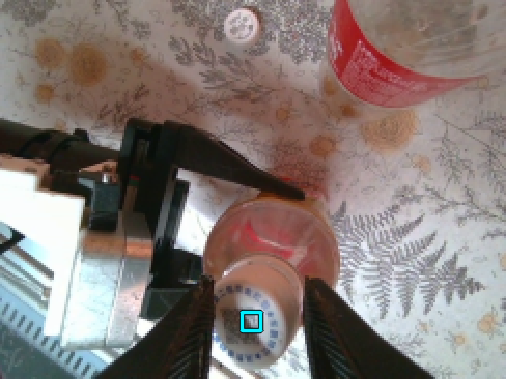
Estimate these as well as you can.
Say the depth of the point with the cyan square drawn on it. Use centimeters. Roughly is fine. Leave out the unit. 9
